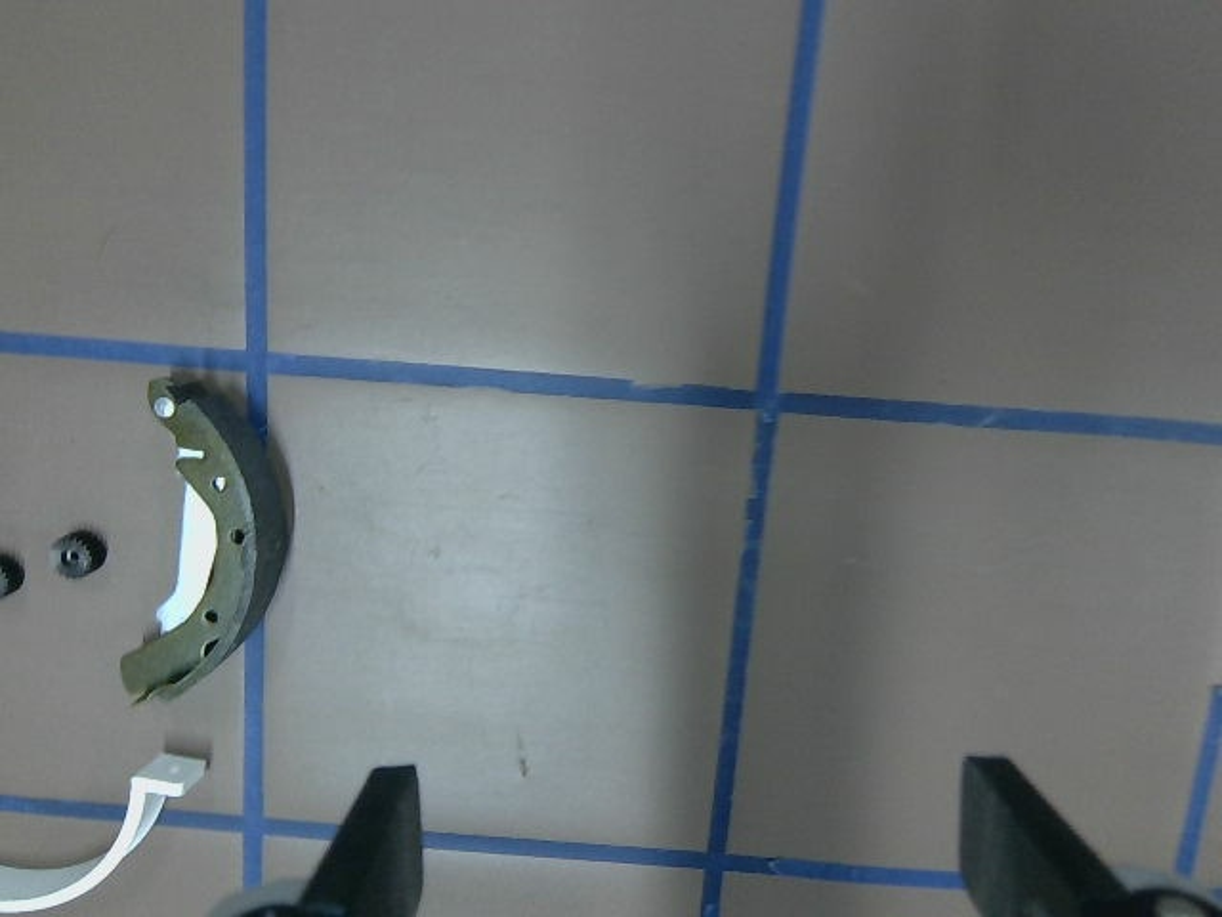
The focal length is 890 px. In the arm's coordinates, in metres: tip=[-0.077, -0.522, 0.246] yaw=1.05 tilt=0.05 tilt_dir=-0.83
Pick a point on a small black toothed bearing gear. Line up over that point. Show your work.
Small black toothed bearing gear: pixel (79, 553)
Going straight down, the gripper lands at: (654, 493)
Offset right in the image ≈ -0.276 m
Offset up in the image ≈ -0.023 m
Image right, in the arm's axes = (cos(yaw), sin(yaw)) = (cos(1.05), sin(1.05)) = (0.498, 0.867)
Image up, in the arm's axes = (-sin(yaw), cos(yaw)) = (-0.867, 0.498)
Move = offset right × image right + offset up × image up = -0.276 × (0.498, 0.867) + (-0.023) × (-0.867, 0.498) = (-0.118, -0.251) m
Goal = tip + move = (-0.077, -0.522) + (-0.118, -0.251) = (-0.195, -0.773) m
Distance to move = √((-0.118)² + (-0.251)²) = 0.277 m
Lined up already (within 0.02 m)? 0.277 ≥ 0.02, so no
